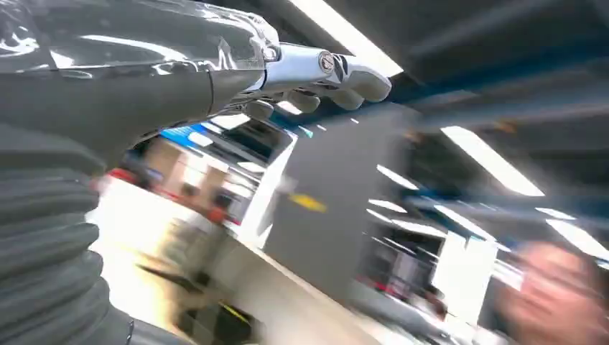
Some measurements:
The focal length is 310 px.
Please report the distance between the lens and pixel (245, 330).
A) 33.1 in
B) 22.3 in
C) 73.2 in
D) 49.2 in
A) 33.1 in
